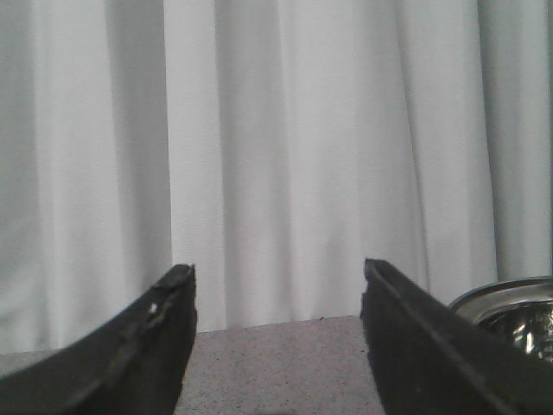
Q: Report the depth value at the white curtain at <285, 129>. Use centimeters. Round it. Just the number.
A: 64
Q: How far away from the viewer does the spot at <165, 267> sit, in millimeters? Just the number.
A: 633
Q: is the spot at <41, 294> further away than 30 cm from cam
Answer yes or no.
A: Yes.
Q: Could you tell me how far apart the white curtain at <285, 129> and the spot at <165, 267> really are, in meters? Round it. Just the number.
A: 0.27
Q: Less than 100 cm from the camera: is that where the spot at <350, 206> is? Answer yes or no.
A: Yes.
